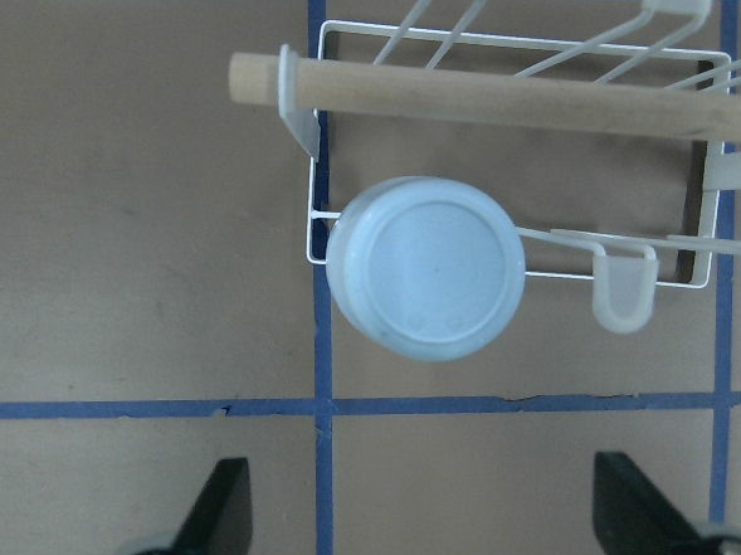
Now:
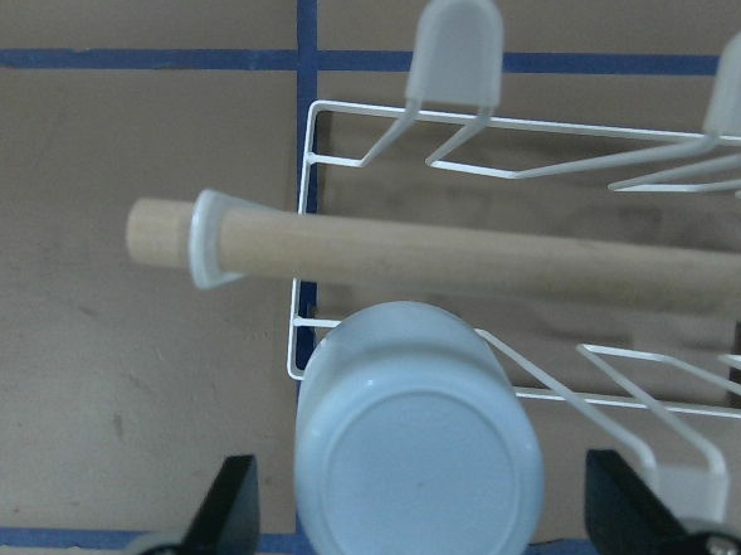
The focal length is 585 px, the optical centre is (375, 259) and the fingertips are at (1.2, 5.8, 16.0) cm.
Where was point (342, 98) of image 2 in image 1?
[349, 18]
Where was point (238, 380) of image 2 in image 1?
[263, 268]
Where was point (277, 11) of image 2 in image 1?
out of view
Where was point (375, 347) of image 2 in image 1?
[399, 182]
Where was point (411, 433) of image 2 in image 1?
[431, 232]
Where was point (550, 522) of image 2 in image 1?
[527, 381]
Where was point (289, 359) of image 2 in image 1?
[308, 247]
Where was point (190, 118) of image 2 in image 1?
[213, 37]
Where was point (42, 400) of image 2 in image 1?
[91, 290]
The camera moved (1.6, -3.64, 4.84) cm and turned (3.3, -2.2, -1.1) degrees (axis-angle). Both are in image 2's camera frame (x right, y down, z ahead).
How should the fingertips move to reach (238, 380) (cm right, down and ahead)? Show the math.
Same point in image 1: (263, 268)
Lens distortion: small
With the camera's turn undone = (263, 268) rotated by (-3.3, 2.2, 1.1) degrees = (285, 300)
Parallax in y = 300 - 380 = -80 px
Pixels from centre = 300 - 259 = 41 px
Depth = (focal length × move down - pixels from centre × move ahead) / parallax = (585 × (-3.64) - 41 × 4.84) / (-80) = (-2129.4 - 198.44) / (-80) = -2327.84 / (-80) = 29.1 cm
Right of the camera = (x - centre x) × depth / focal length = (238 - 375) × 29.1 / 585 = -6.8 cm
Down from the camera = (y - centre y) × depth / focal length = (380 - 259) × 29.1 / 585 = 6.0 cm
Offset = (right, down, depth) - fingertips = (-6.8, 6.0, 29.1) - (1.2, 5.8, 16.0) = (-8.0, 0.2, 13.1) cm
Would closing now pinch that exact spot? no
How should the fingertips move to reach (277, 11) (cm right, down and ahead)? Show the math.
Same point in image 1: out of view, so can't triangulate
Depth by eye ≈ 28.5 cm
Right of the camera = (x - centre x) × depth / focal length = (277 - 375) × 28.5 / 585 = -4.8 cm
Down from the camera = (y - centre y) × depth / focal length = (11 - 259) × 28.5 / 585 = -12.1 cm
Offset = (right, down, depth) - fingertips = (-4.8, -12.1, 28.5) - (1.2, 5.8, 16.0) = (-6.0, -17.9, 12.5) cm
Would closing now pinch that exact spot? no
